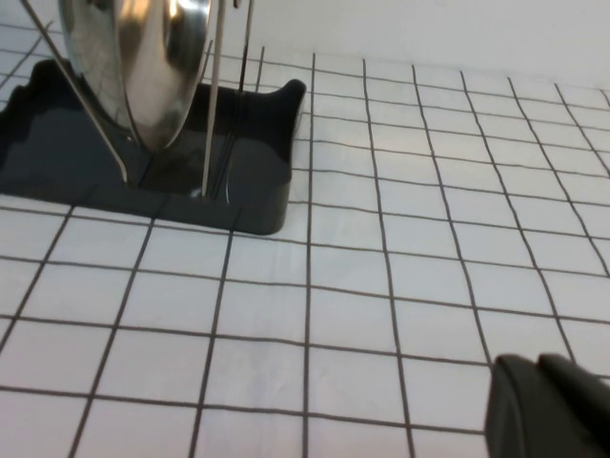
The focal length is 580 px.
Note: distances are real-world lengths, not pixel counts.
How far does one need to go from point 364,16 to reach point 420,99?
0.097m

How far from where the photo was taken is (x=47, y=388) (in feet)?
0.879

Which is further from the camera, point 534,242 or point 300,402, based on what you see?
point 534,242

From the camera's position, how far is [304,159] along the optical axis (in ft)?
1.415

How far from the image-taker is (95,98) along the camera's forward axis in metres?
0.298

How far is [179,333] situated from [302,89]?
22.1cm

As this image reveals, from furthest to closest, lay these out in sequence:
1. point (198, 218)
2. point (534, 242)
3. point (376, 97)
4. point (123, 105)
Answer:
point (376, 97), point (534, 242), point (198, 218), point (123, 105)

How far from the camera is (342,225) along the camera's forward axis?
38.1 cm

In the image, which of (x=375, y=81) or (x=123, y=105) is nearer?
(x=123, y=105)

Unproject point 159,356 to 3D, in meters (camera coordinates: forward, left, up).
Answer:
(0.288, 0.071, -0.057)

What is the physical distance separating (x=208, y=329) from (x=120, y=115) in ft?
0.390

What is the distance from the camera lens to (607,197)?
0.451 m

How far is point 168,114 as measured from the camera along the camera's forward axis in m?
0.392

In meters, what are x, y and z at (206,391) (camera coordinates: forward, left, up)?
(0.278, 0.046, -0.072)

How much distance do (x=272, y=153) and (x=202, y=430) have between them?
0.225 m

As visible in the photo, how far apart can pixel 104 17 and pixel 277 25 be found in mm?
321

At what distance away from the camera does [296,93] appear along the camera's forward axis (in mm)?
439

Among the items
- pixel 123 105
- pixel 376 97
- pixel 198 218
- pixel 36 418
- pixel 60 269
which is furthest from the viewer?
pixel 376 97

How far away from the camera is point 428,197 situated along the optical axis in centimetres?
41.7

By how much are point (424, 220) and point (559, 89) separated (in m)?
0.288

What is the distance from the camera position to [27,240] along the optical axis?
13.08 inches

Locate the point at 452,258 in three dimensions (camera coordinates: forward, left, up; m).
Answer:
(0.373, -0.096, -0.011)

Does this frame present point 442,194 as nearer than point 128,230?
No
